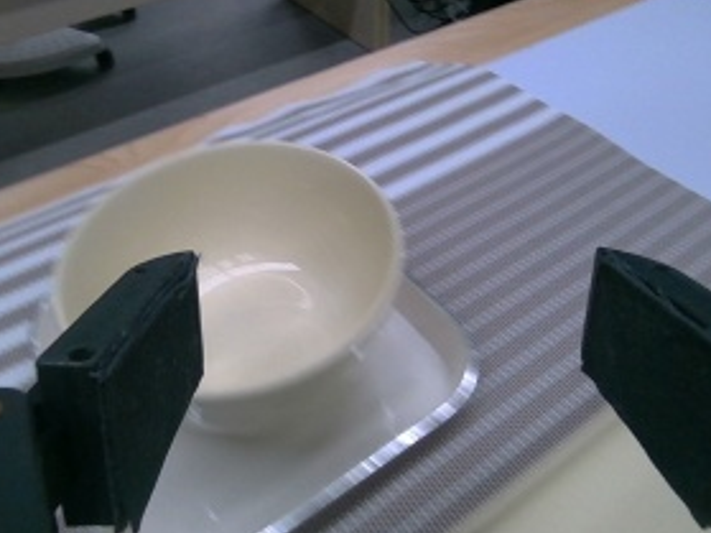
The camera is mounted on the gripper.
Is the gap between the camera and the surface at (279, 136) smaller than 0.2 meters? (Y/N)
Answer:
N
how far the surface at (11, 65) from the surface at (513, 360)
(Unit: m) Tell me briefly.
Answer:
The real-world distance between the surface at (11, 65) and the surface at (513, 360) is approximately 1.71 meters.
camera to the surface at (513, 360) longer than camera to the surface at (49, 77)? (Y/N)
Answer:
N
